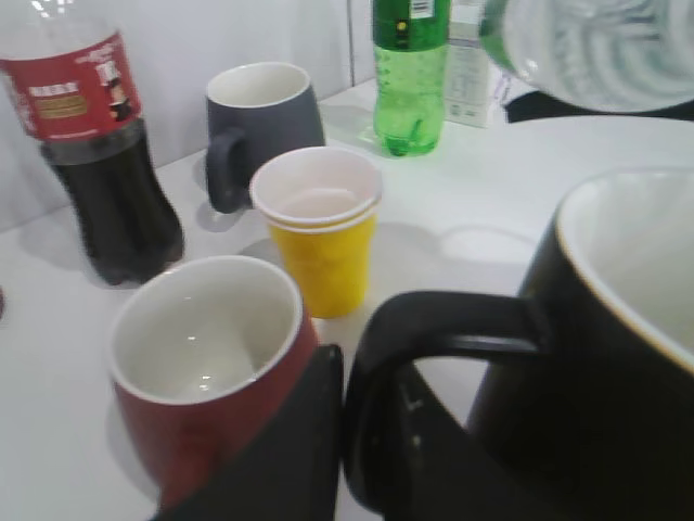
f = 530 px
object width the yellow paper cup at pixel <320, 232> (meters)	0.06
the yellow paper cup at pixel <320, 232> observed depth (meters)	0.27
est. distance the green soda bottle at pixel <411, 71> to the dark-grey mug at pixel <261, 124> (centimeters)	13
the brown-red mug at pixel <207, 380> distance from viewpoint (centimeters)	27
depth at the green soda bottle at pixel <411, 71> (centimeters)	41
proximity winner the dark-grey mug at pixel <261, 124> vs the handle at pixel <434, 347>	handle
